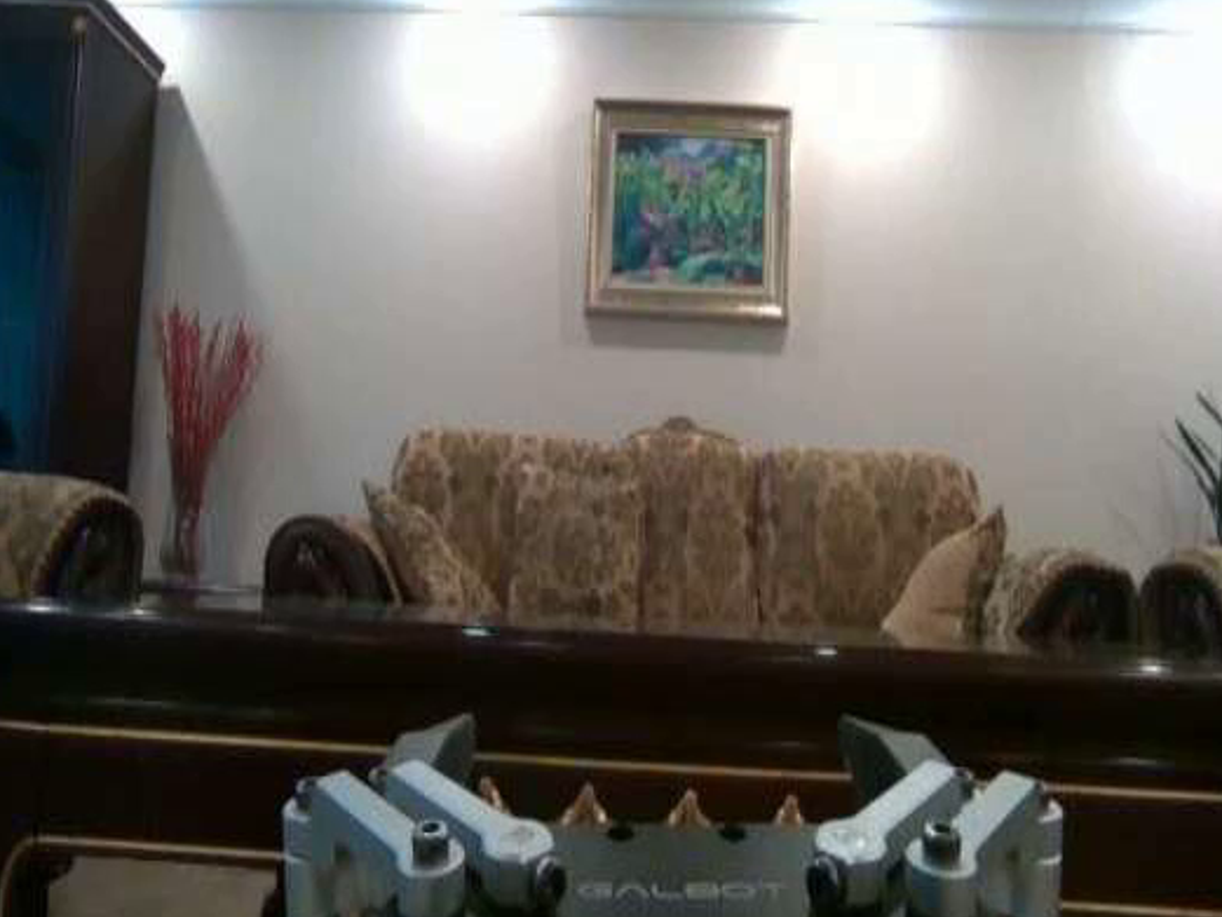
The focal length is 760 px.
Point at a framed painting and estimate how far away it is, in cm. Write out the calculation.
Location: (688, 177)
Edge pixels: (592, 207), (786, 215)
Size in pixels = sqrt((786 - 592)**2 + (215 - 207)**2) = 194 px
Actual size ~ 76.7 cm
Depth = focal length * actual size / size in pixels = 760 * 76.7 / 194 = 300.5 cm
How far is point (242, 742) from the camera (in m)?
0.84
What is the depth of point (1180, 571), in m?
1.73
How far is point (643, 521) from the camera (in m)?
2.58
